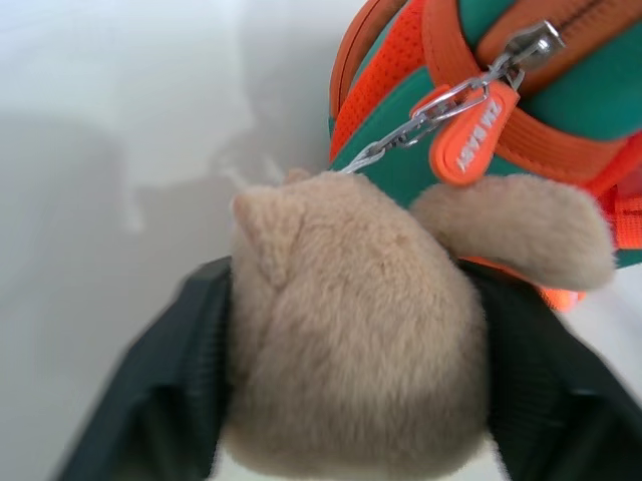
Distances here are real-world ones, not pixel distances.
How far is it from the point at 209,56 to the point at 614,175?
0.557 ft

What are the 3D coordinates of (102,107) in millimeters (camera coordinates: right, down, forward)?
(-90, -55, 162)

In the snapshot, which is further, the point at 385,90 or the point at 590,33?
the point at 385,90

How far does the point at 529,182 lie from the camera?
7.5 cm

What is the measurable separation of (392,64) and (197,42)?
115 mm

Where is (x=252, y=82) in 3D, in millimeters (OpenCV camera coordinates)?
(-33, -76, 188)

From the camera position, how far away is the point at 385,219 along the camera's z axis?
0.253 feet

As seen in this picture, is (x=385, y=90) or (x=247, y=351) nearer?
(x=247, y=351)

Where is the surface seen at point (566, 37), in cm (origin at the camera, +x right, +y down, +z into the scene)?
(4.9, -4.1, 7.9)

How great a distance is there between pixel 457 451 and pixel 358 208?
0.048m

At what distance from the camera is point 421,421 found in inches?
2.64

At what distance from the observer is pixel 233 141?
0.573 ft

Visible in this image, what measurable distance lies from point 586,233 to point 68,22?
0.209 metres

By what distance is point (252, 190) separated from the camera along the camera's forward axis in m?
0.079

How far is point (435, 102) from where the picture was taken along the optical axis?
8.5 centimetres

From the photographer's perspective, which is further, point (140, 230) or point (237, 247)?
point (140, 230)

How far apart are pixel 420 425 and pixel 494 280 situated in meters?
0.030

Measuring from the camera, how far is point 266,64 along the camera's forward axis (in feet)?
0.637

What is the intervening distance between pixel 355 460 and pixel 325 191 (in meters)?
0.051

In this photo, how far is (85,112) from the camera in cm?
15.9

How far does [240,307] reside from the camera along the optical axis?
0.073 m
